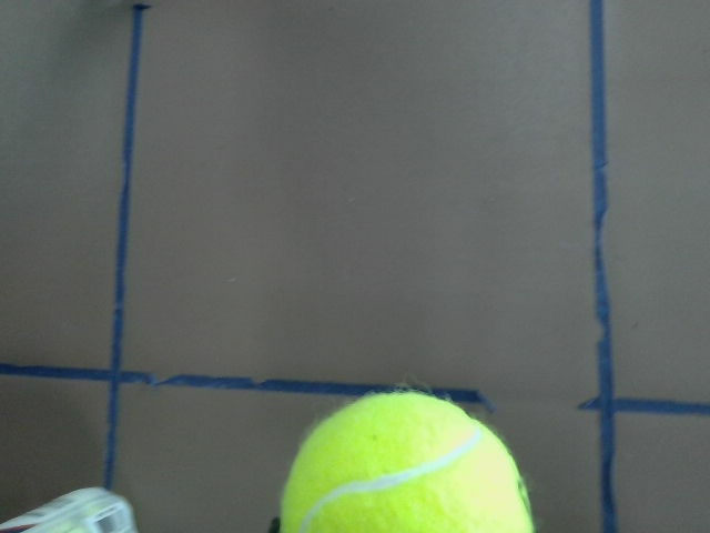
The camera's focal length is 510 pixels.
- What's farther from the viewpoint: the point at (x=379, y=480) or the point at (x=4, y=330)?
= point at (x=4, y=330)
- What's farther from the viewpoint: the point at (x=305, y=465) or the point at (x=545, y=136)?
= point at (x=545, y=136)
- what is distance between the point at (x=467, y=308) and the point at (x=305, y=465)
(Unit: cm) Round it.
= 26
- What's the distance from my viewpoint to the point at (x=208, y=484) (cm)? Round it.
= 42
